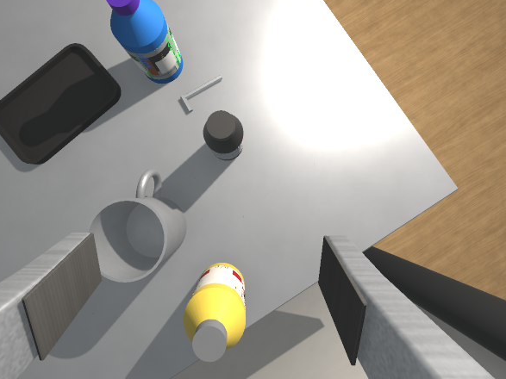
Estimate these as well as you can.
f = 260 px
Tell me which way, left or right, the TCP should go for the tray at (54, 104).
left

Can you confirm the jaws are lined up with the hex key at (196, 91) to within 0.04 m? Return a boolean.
false

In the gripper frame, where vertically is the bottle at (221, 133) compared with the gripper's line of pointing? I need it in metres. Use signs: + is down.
-0.012

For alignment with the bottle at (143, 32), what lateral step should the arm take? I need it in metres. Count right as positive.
-0.096

